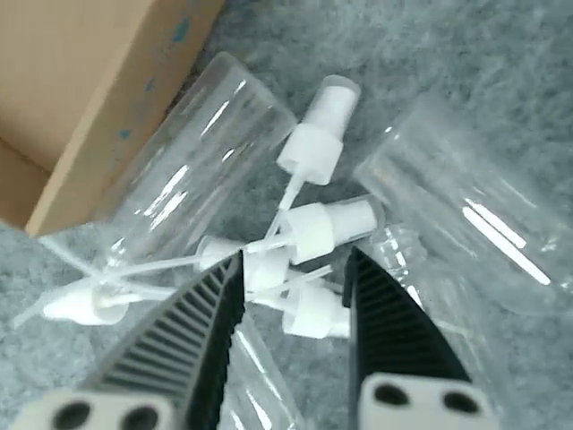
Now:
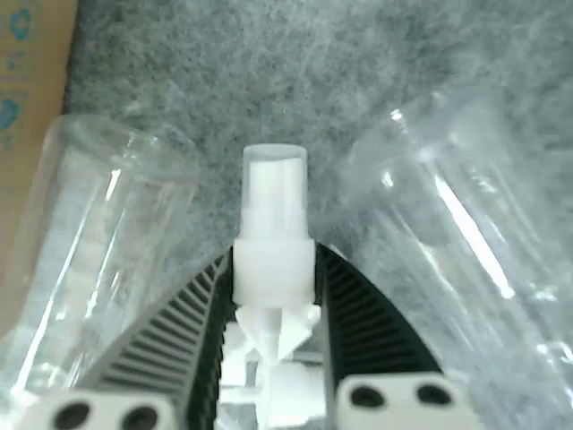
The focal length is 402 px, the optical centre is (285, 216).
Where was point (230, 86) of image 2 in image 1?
[321, 57]
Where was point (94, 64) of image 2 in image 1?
[230, 26]
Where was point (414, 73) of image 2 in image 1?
[453, 67]
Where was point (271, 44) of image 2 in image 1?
[355, 33]
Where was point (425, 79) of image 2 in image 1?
[461, 72]
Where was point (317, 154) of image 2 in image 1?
[373, 115]
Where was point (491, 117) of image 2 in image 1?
[505, 108]
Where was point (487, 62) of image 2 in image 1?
[507, 67]
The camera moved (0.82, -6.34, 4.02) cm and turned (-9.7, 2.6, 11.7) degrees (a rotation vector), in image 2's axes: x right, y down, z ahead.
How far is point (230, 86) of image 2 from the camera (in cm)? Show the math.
Same point in image 1: (321, 57)
Lens distortion: small
With the camera's turn undone = (321, 57) rotated by (9.7, -2.6, -11.7) degrees = (262, -30)
Parallax in y = -30 - 86 = -116 px
Pixels from centre = -30 - 216 = -246 px
Depth = (focal length * move down - pixels from centre * move ahead) / parallax = (402 * (-6.34) - (-246) * 4.02) / (-116) = (-2548.68 - (-988.92)) / (-116) = -1559.76 / (-116) = 13.4 cm
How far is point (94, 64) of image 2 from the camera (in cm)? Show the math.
Same point in image 1: (230, 26)
Lens distortion: small
With the camera's turn undone = (230, 26) rotated by (9.7, -2.6, -11.7) degrees = (156, -48)
Parallax in y = -48 - 64 = -112 px
Pixels from centre = -48 - 216 = -264 px
Depth = (focal length * move down - pixels from centre * move ahead) / parallax = (402 * (-6.34) - (-264) * 4.02) / (-112) = (-2548.68 - (-1061.28)) / (-112) = -1487.4 / (-112) = 13.3 cm
